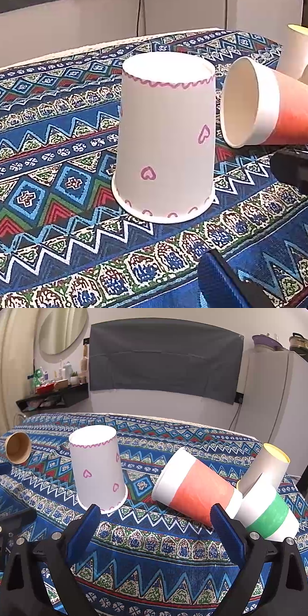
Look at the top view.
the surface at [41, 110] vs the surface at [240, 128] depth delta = 4.2 cm
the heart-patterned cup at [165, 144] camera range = 16.2 cm
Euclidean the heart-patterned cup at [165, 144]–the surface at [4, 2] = 100.7 cm
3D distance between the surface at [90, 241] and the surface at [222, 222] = 8.9 cm
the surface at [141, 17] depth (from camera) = 120.9 cm
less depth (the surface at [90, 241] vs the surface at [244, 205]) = The surface at [90, 241]
